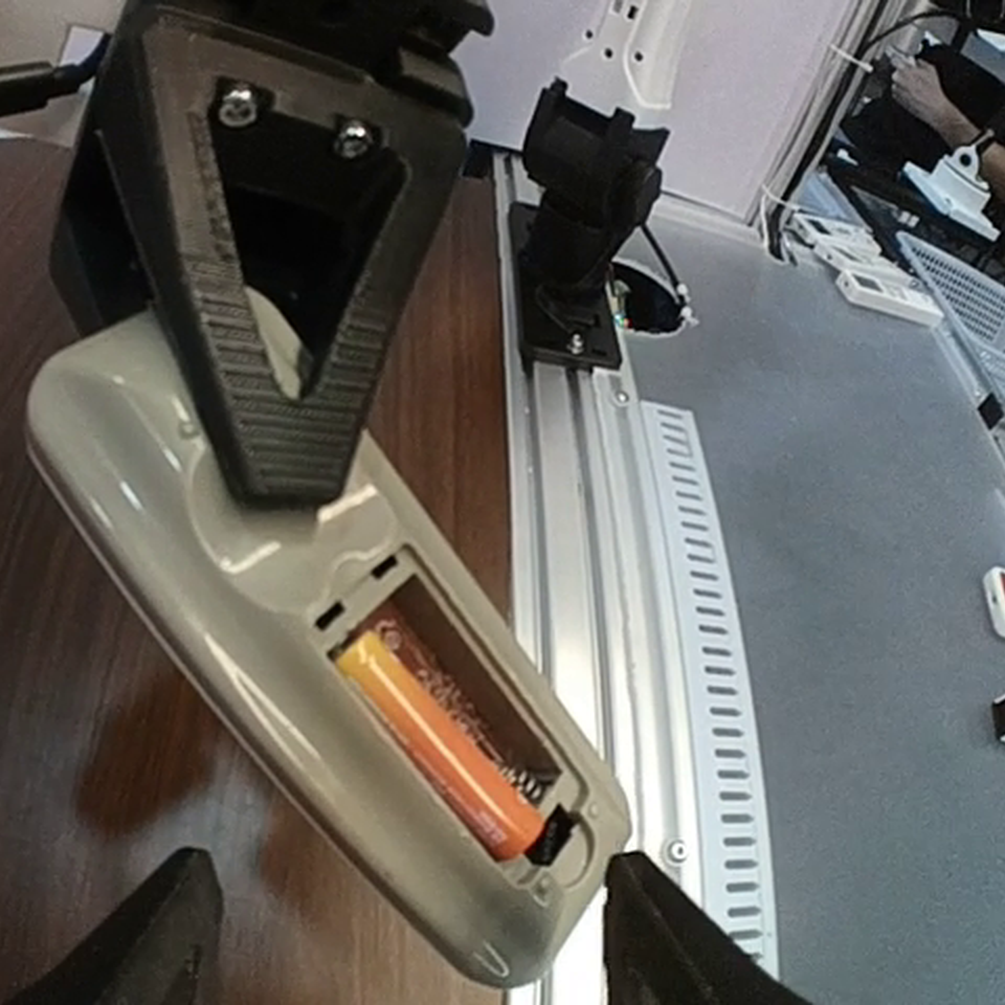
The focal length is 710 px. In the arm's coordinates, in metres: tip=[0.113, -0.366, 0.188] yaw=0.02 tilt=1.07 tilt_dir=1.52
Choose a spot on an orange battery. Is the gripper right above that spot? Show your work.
Orange battery: pixel (484, 800)
Going straight down, the gripper lands at: (406, 891)
Error right in the image ≈ 0.011 m
Error up in the image ≈ 0.014 m
Image right, in the arm's axes = (cos(yaw), sin(yaw)) = (cos(0.02), sin(0.02)) = (1.000, 0.020)
Image up, in the arm's axes = (-sin(yaw), cos(yaw)) = (-0.020, 1.000)
Move = error right * image right + error up * image up = 0.011 * (1.000, 0.020) + 0.014 * (-0.020, 1.000) = (0.011, 0.014) m
New position = tip + move = (0.113, -0.366) + (0.011, 0.014) = (0.124, -0.352) m
Distance to move = sqrt(0.011^2 + 0.014^2) = 0.018 m
Lined up (within 0.02 m)? 0.018 < 0.02, so yes
